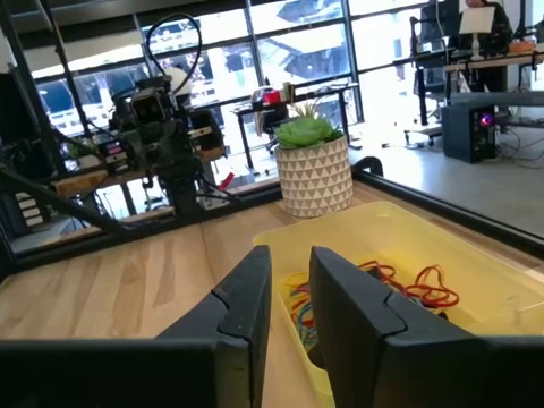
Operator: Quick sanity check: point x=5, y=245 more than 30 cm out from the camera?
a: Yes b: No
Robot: a
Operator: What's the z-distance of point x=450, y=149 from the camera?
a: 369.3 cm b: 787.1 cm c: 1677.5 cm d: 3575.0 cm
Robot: a
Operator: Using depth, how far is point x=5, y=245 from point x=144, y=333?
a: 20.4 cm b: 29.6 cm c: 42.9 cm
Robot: c
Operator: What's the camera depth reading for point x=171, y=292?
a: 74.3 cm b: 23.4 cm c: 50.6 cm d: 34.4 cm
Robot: c
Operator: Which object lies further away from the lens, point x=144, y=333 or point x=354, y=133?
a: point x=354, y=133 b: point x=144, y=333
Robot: a
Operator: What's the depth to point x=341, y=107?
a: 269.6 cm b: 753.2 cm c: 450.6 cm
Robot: c
